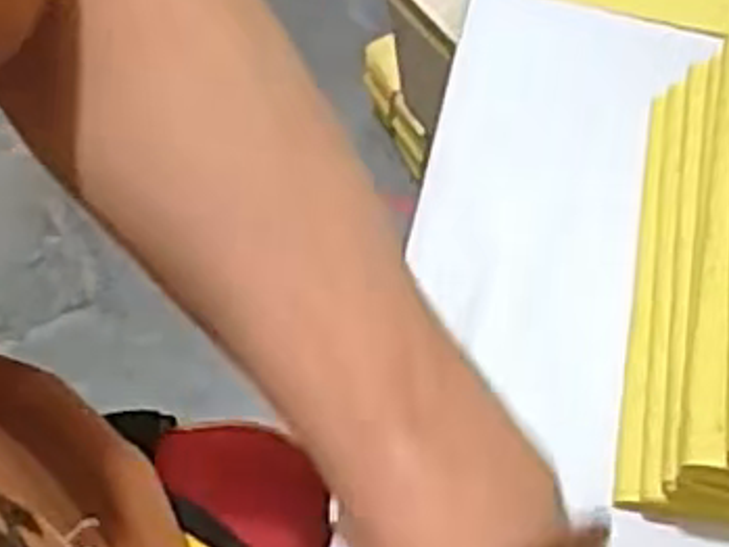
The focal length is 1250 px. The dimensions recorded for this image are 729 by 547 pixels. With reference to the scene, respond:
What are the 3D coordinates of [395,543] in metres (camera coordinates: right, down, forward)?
(0.007, 0.061, 0.278)

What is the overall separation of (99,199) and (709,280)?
0.210 meters

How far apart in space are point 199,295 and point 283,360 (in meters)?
0.028

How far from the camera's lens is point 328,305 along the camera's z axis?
0.951ft

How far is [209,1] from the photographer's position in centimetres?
31.3

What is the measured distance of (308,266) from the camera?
11.51 inches

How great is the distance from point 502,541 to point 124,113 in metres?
0.130

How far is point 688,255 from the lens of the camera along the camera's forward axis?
0.433 metres

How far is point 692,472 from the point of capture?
395 millimetres

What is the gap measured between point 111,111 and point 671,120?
25.1 cm

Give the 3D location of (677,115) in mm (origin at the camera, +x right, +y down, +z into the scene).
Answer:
(118, -59, 472)

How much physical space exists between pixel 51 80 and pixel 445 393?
11.5cm

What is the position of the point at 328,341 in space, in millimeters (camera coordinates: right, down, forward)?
(-8, 16, 288)

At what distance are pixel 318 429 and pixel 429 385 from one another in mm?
28

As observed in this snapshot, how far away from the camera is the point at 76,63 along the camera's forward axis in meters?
0.292

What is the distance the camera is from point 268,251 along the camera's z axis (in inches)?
11.47

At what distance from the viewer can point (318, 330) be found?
0.947 feet

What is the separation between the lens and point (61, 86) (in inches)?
11.64
